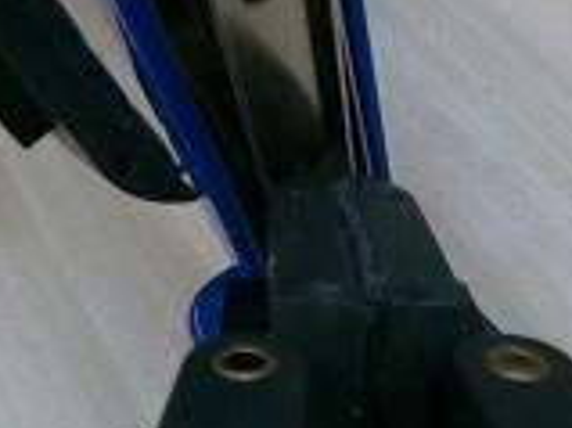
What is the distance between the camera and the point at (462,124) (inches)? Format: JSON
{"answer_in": 7.1}
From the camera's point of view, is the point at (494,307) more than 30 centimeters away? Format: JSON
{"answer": false}
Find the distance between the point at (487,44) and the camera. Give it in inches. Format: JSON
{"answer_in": 7.4}
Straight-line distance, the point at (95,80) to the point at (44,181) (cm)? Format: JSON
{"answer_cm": 9.4}
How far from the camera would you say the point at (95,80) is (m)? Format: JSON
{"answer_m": 0.095}
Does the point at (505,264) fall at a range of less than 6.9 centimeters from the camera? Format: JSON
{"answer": false}
